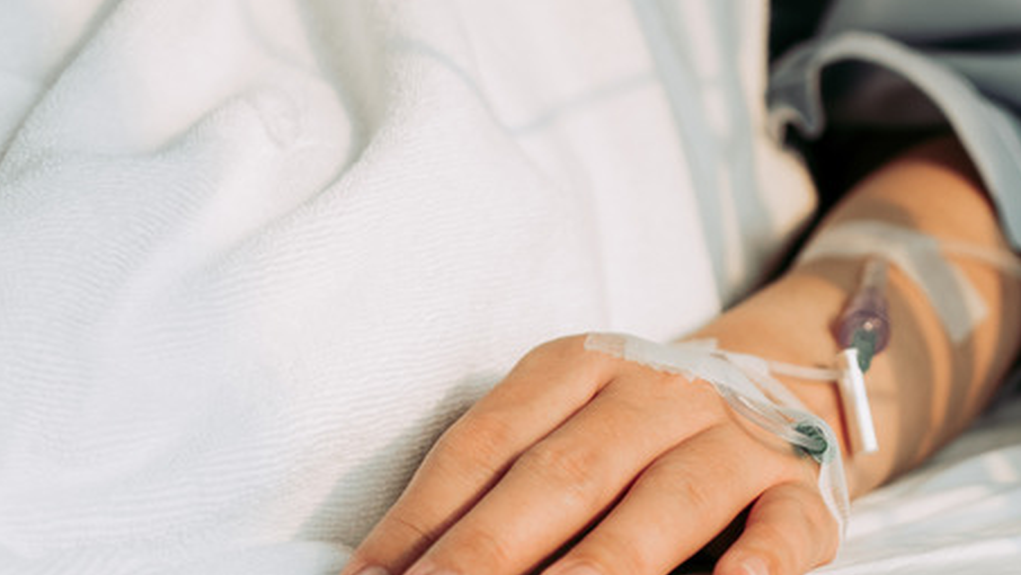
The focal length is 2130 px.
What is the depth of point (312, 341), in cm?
52.6
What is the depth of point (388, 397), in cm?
53.7
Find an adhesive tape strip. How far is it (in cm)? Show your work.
Pixel: (909, 264)
Endpoints: (828, 228), (983, 310)
Apparent size = sqrt((983 - 828)^2 + (310 - 228)^2) = 175 px
True size: about 5.9 cm
Depth = focal length * true size / apparent size = 2130 * 5.9 / 175 = 71.8 cm
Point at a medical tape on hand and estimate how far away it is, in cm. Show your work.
Pixel: (747, 402)
Endpoints: (589, 334), (848, 488)
Apparent size = sqrt((848 - 589)^2 + (488 - 334)^2) = 301 px
True size: about 7.9 cm
Depth = focal length * true size / apparent size = 2130 * 7.9 / 301 = 55.9 cm
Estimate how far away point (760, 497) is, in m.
0.544
